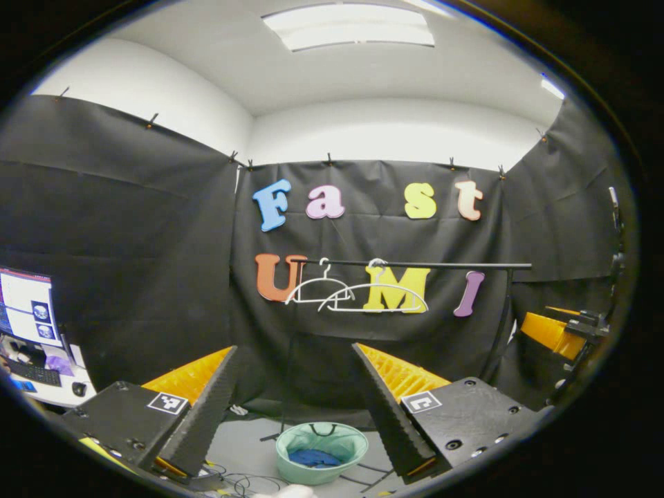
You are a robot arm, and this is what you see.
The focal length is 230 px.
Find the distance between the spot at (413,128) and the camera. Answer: Roughly 57.2cm
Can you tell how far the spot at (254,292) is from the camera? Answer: Roughly 65.1cm
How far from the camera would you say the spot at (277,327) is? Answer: Roughly 63.9cm
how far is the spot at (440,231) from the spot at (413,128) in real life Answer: Roughly 36.9cm
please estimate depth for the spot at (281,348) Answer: Roughly 62.9cm
